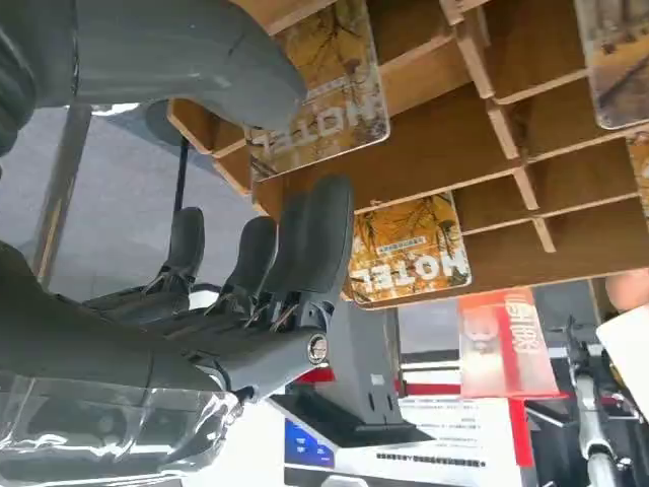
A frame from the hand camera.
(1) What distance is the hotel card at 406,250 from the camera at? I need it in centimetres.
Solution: 20cm
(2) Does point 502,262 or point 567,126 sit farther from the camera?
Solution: Point 502,262
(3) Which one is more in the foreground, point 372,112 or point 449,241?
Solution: Point 372,112
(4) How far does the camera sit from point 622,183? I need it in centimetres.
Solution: 16cm
